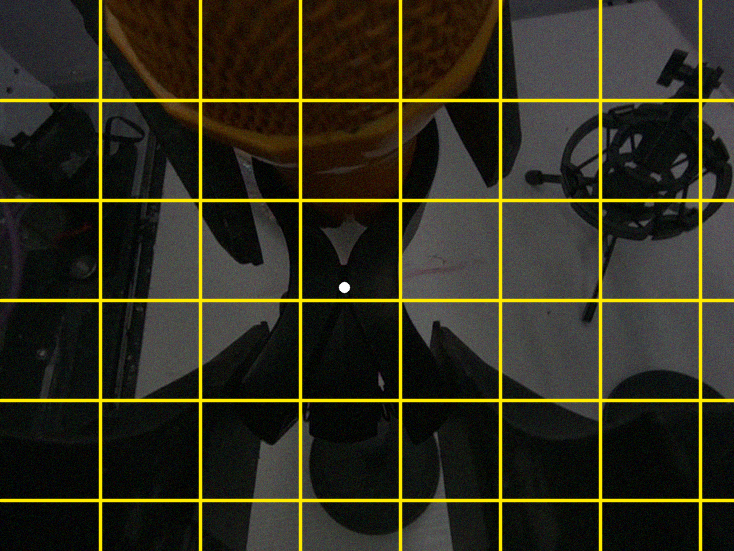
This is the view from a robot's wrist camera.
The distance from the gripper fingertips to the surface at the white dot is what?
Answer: Approx. 4.7 cm
